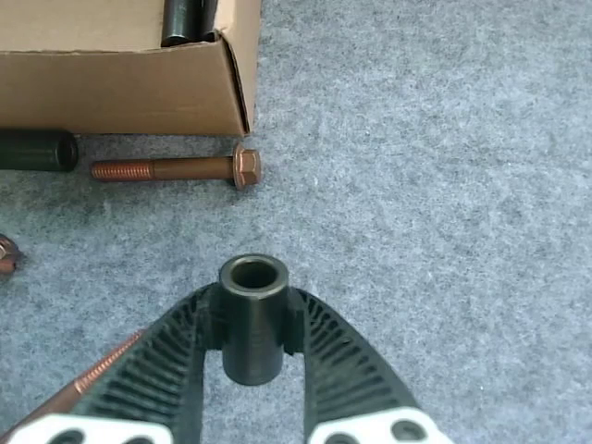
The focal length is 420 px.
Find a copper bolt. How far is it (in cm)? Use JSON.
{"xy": [241, 166], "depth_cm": 17.8}
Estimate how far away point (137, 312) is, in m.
0.178
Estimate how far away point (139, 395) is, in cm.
8.2
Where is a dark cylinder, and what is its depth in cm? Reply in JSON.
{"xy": [253, 279], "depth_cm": 12.1}
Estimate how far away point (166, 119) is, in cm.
17.8
